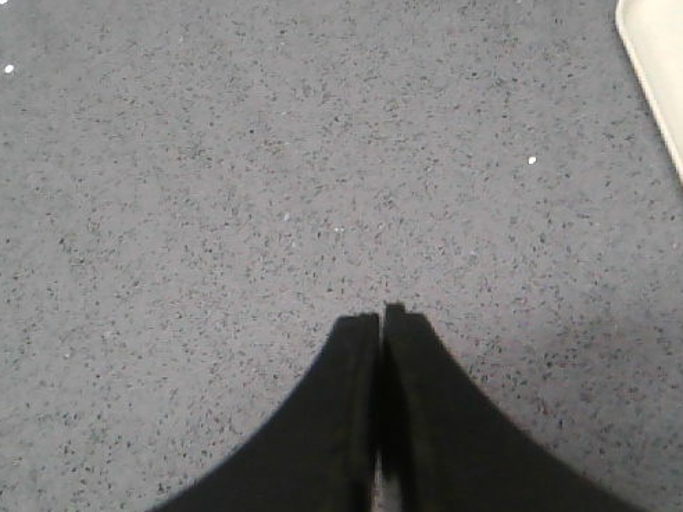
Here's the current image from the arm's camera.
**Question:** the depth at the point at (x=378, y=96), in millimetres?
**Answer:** The point at (x=378, y=96) sits about 413mm away.

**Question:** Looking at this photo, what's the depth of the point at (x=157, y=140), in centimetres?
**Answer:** The point at (x=157, y=140) sits about 45.0cm away.

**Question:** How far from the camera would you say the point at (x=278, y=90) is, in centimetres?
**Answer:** It's 43.7cm away.

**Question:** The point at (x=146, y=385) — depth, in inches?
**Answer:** 15.1in from the camera.

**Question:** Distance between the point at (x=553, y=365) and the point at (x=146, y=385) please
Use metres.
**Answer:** The distance is about 0.215m.

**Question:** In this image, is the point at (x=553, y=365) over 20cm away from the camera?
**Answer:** Yes.

